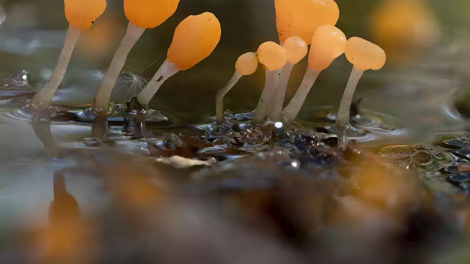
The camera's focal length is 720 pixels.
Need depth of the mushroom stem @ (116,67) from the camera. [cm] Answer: I'd say 15.0 centimeters.
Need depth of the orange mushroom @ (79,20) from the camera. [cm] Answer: I'd say 14.2 centimeters.
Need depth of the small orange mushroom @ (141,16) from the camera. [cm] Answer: I'd say 14.3 centimeters.
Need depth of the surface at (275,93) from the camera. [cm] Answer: I'd say 15.2 centimeters.
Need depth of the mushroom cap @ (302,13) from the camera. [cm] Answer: I'd say 14.4 centimeters.
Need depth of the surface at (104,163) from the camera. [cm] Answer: I'd say 13.1 centimeters.
